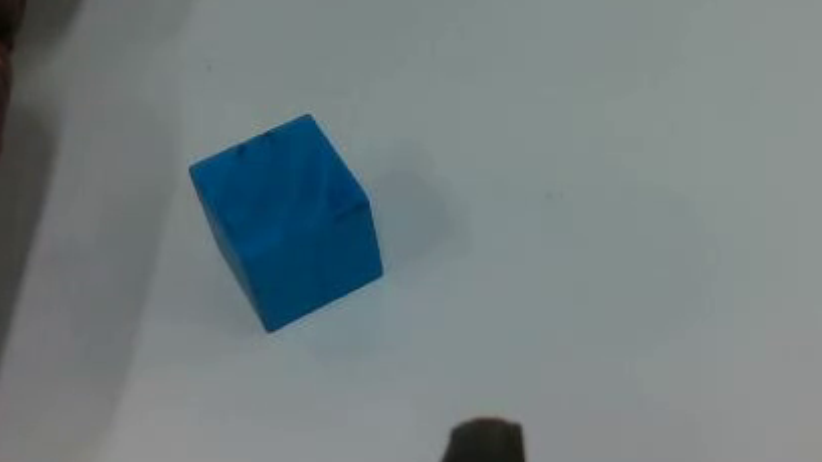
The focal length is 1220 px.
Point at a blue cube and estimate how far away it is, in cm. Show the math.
Pixel: (288, 207)
Endpoints: (252, 140), (332, 300)
Span in pixels = √((332 − 252)² + (300 − 140)²) = 179 px
Real span ≈ 6.6 cm
Distance from the camera = focal length × real span ÷ span in pixels = 1220 × 6.6 ÷ 179 = 45.0 cm
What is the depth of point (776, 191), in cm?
48.6
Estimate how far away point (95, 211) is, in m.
0.492
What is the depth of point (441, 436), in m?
0.424
